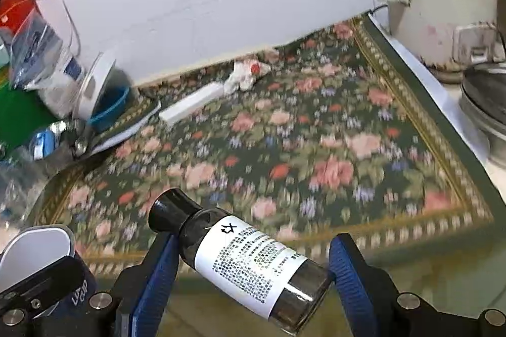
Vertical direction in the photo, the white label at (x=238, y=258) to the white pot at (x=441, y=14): up.
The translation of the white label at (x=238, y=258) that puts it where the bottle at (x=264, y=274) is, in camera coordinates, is 9 mm right, 4 mm down and 5 mm back.
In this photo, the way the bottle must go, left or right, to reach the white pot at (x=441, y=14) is right.
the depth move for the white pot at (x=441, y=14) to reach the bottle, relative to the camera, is closer
